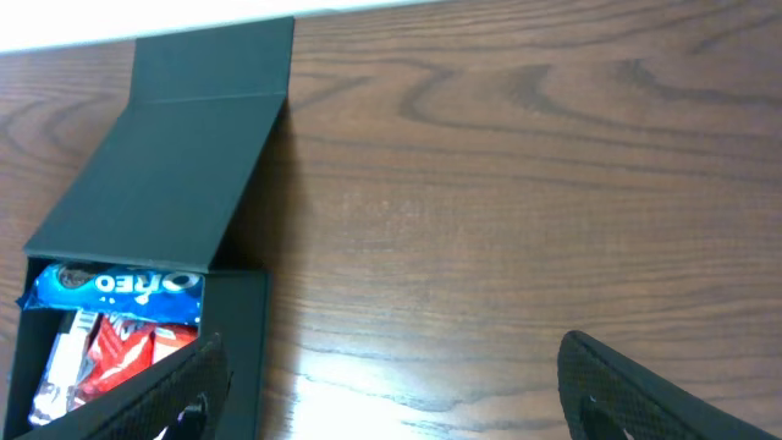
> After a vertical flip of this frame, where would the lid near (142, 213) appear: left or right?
left
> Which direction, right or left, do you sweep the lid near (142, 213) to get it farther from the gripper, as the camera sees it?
left
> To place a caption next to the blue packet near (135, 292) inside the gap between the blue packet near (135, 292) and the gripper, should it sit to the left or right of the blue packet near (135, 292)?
right
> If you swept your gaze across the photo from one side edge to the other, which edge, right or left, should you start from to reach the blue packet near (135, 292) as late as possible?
right
